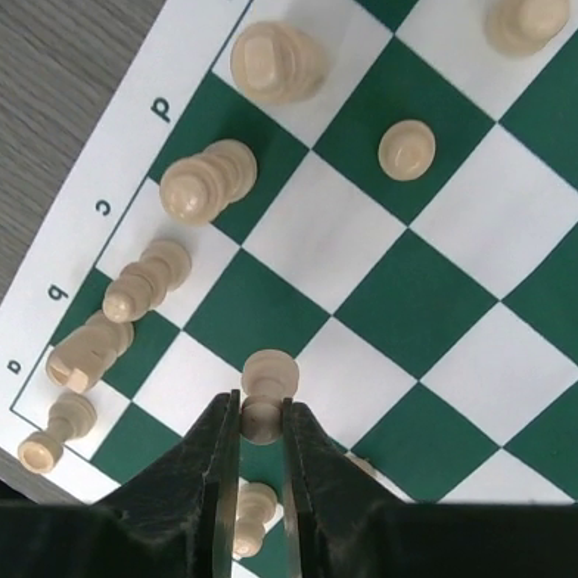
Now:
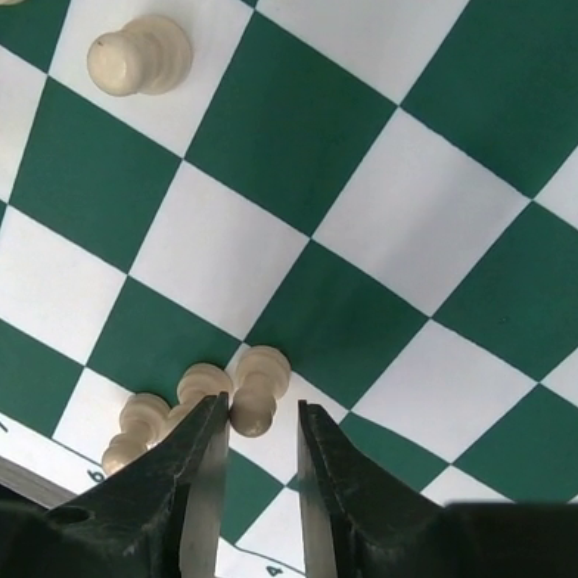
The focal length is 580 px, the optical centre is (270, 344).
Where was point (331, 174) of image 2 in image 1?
[442, 339]
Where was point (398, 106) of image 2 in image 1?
[500, 301]
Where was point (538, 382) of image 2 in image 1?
[576, 500]
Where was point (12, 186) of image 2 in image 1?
[189, 317]
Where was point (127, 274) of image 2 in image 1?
hidden
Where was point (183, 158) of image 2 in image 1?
[332, 315]
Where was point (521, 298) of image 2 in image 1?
[570, 439]
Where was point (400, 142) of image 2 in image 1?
[497, 324]
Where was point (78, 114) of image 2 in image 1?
[257, 275]
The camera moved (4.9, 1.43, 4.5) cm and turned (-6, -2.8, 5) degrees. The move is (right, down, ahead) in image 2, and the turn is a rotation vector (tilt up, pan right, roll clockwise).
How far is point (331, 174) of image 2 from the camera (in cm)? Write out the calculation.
Match in image 1: (442, 339)
Lens distortion: small
Without the rotation = (442, 339) rotated by (6, 2.8, -5) degrees = (471, 261)
Shift in x = 471 - 331 = 140 px
Pixels from centre = 471 - 270 = 201 px
Depth = (focal length * move right - pixels from centre * move ahead) / shift = (580 * 4.9 - 201 * 4.5) / 140 = (2842 - 904.5) / 140 = 1937.5 / 140 = 13.8 cm
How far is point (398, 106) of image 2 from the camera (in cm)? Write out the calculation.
Match in image 1: (500, 301)
Lens distortion: small
Without the rotation = (500, 301) rotated by (6, 2.8, -5) degrees = (530, 216)
Shift in x = 530 - 398 = 132 px
Pixels from centre = 530 - 270 = 260 px
Depth = (focal length * move right - pixels from centre * move ahead) / shift = (580 * 4.9 - 260 * 4.5) / 132 = (2842 - 1170) / 132 = 1672 / 132 = 12.7 cm
